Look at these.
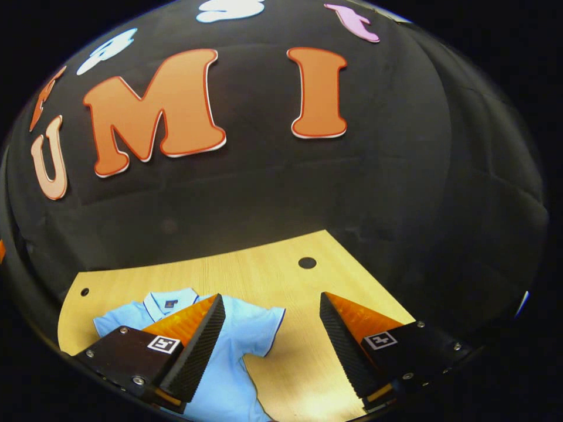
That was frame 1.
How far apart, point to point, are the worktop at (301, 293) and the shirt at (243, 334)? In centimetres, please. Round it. 18cm
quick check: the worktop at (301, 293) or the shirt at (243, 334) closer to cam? the shirt
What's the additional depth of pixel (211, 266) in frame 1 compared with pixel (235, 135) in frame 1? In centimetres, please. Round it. 15cm
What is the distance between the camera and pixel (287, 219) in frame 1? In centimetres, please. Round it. 60cm
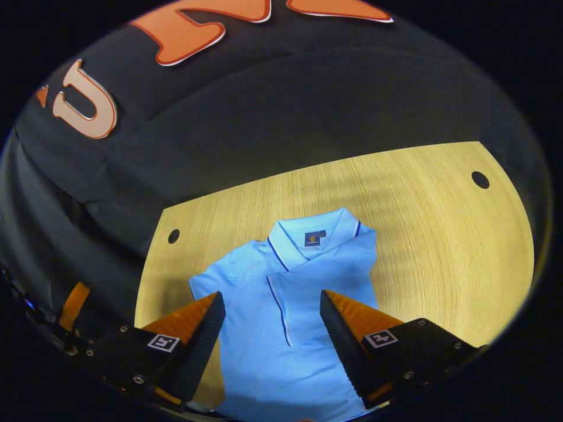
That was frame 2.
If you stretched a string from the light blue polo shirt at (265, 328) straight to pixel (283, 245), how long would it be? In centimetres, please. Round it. 18cm
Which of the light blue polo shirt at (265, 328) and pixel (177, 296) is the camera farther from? pixel (177, 296)
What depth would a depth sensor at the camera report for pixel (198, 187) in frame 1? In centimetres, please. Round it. 45cm
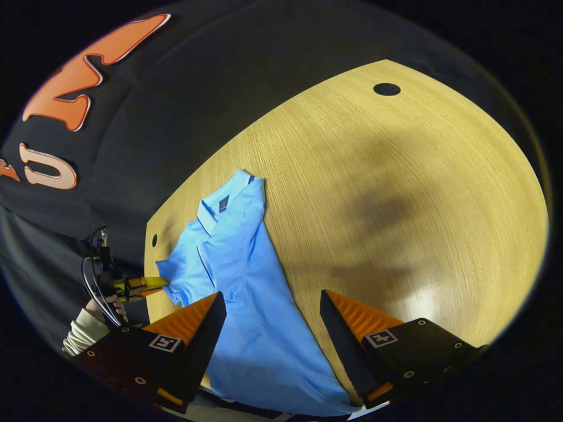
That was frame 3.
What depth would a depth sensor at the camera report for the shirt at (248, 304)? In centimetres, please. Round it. 25cm
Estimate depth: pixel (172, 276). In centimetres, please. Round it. 41cm
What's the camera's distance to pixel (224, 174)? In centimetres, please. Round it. 43cm
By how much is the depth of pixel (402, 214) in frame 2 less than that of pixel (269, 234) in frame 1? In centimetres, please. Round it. 31cm
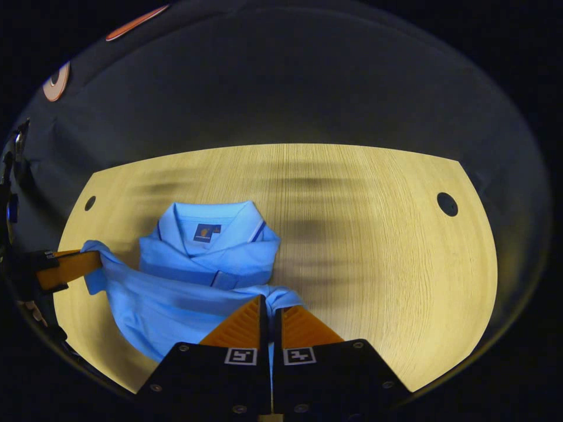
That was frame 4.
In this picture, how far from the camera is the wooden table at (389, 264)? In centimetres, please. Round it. 22cm
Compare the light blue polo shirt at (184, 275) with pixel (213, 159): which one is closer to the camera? the light blue polo shirt at (184, 275)
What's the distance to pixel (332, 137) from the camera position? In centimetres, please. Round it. 34cm
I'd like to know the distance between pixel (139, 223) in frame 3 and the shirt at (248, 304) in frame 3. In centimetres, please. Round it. 72cm
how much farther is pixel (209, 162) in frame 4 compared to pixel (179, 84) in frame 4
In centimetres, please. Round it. 16cm
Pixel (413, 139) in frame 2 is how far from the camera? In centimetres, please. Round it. 35cm
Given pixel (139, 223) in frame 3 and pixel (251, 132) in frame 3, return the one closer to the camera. pixel (251, 132) in frame 3
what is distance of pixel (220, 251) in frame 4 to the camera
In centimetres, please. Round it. 23cm
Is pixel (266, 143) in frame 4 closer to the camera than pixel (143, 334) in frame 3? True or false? false
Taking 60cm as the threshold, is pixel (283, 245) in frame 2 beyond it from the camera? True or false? false
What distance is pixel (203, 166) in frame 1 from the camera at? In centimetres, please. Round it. 42cm
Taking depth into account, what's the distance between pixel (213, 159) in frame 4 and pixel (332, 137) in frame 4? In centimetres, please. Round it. 25cm
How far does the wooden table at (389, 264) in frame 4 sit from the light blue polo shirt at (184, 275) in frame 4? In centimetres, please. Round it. 28cm
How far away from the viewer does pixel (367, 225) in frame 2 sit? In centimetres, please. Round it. 33cm
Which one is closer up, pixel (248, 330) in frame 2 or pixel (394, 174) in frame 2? pixel (248, 330) in frame 2
